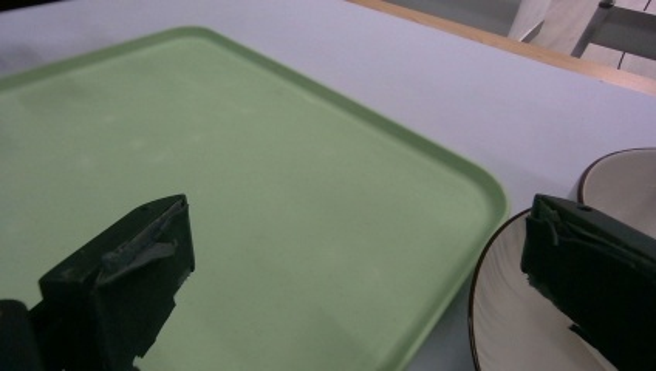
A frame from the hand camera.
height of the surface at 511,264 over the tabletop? About 0.8 inches.
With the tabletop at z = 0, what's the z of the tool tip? About 3.0 inches.
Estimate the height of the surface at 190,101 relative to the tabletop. About 0.0 inches.
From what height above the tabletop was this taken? About 6.4 inches.
